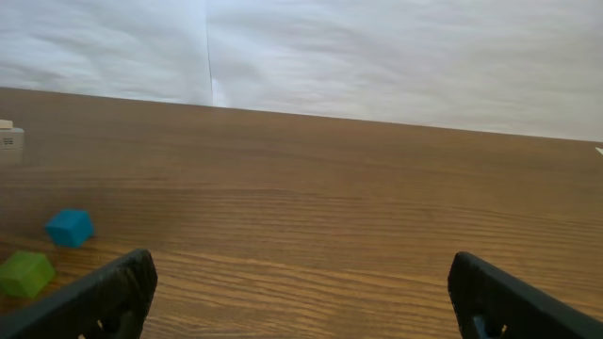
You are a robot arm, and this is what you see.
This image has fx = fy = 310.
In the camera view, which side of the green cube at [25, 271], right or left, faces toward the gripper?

right

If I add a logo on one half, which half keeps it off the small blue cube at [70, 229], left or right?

right

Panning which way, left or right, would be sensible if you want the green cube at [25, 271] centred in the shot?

left

